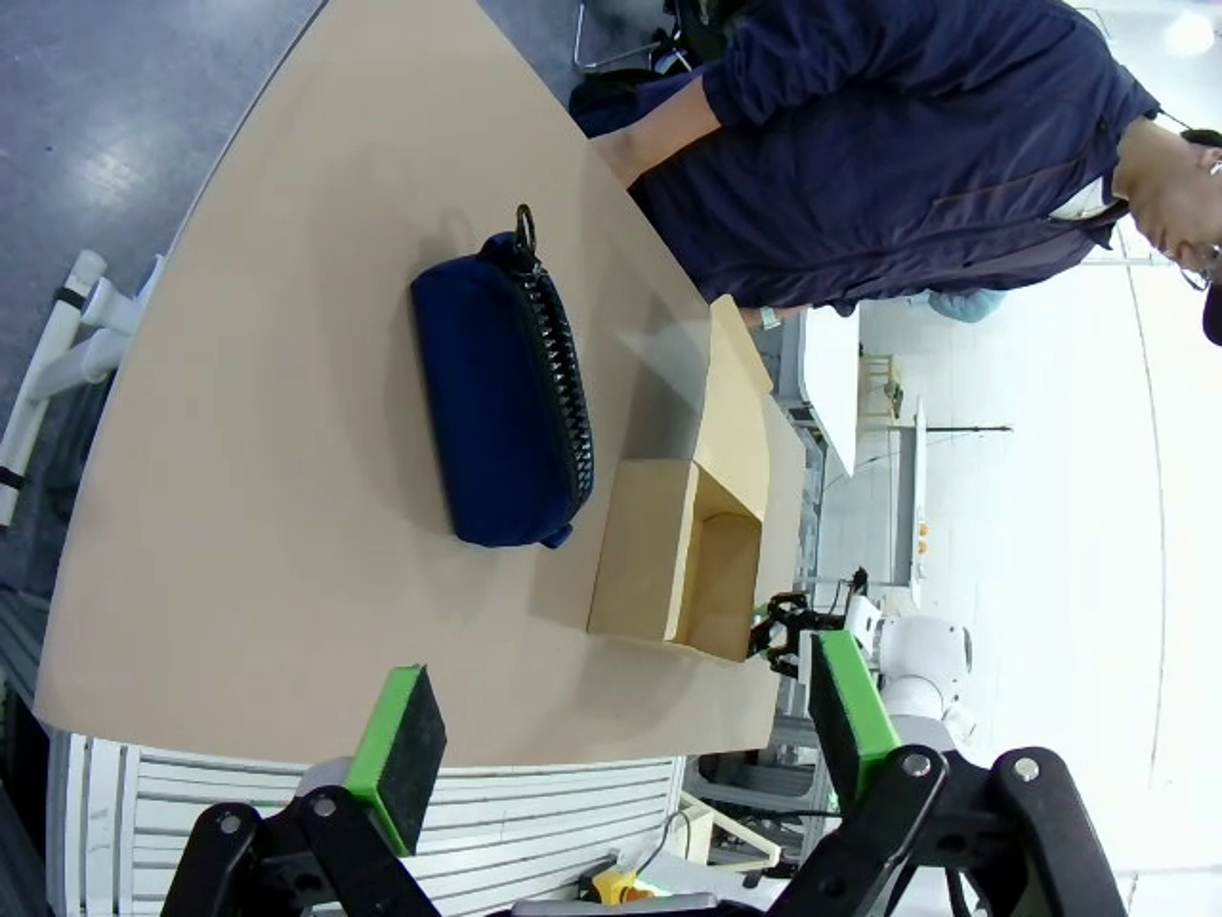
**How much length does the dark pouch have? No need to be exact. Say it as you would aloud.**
two hundred two millimetres

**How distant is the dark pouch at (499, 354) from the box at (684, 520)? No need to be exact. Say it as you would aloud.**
two hundred eighty-three millimetres

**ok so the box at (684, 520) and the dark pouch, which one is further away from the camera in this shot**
the box

